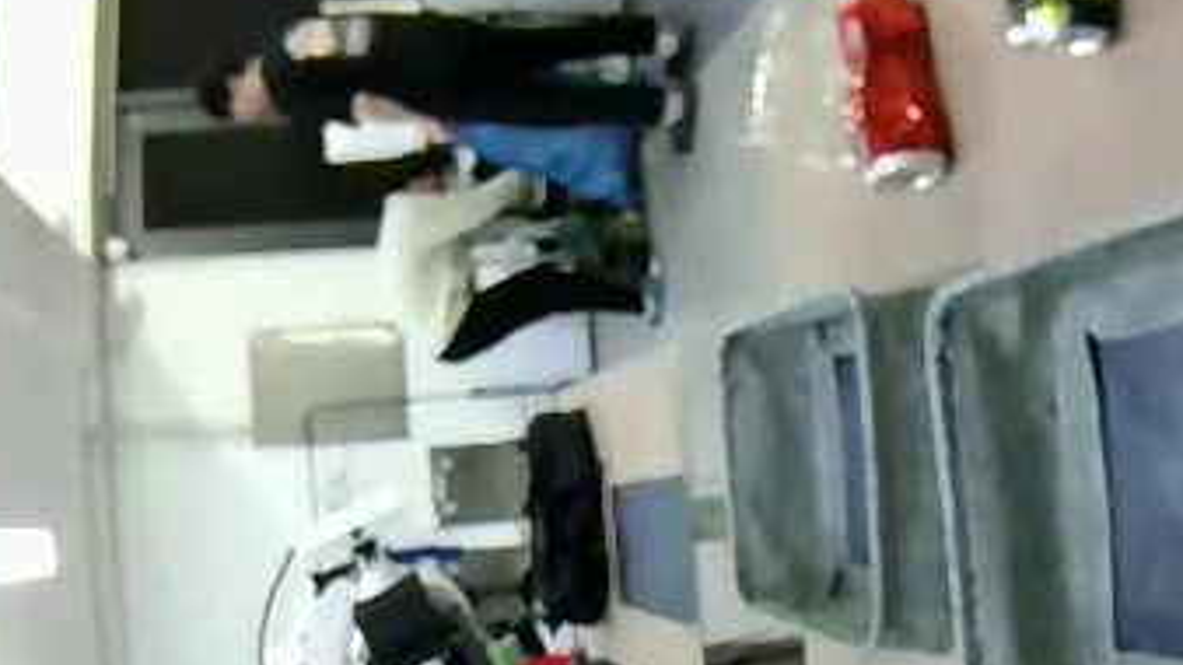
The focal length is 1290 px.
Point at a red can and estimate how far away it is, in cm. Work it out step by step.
Position in the image: (897, 117)
Edge pixels: (849, 99), (935, 81)
Apparent size = √((935 - 849)² + (99 - 81)²) = 88 px
True size ≈ 5.6 cm
Depth = focal length · true size / apparent size = 1290 · 5.6 / 88 = 82.1 cm
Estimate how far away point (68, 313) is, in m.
5.185
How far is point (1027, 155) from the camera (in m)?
0.683
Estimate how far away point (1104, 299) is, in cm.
60.0
